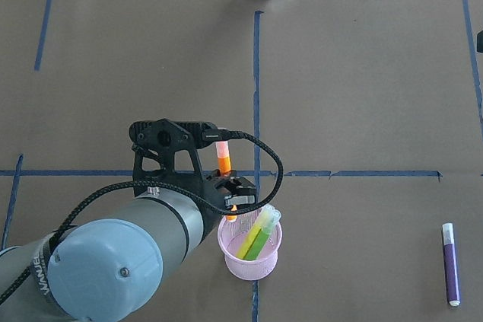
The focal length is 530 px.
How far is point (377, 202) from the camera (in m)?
0.88
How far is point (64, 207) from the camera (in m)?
0.87
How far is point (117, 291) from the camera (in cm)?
39.5
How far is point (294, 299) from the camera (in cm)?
82.2
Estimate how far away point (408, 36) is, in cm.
100.3
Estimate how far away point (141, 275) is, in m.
0.41
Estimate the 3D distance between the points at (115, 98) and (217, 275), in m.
0.38
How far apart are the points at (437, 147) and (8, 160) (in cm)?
73.2
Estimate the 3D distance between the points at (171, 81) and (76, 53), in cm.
18.6
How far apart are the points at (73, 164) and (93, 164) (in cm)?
3.4
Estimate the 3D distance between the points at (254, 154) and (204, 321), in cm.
29.7
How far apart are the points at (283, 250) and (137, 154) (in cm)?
37.8
